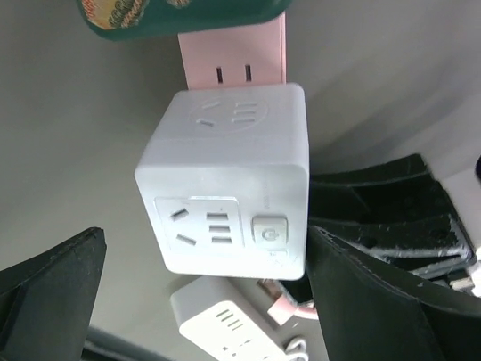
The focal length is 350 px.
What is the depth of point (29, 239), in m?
0.218
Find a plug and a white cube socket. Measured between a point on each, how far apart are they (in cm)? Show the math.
Plug: at (244, 55), depth ≈ 13.7 cm
White cube socket: at (223, 171), depth ≈ 11.2 cm
Difference in the image plane ≈ 4.8 cm
Depth difference = 13.7 - 11.2 = 2.5 cm
Total distance = sqrt(difference in the image plane^2 + depth difference^2) = sqrt(4.8^2 + 2.5^2) = 5.4 cm
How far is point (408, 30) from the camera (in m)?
0.203
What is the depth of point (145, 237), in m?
0.245
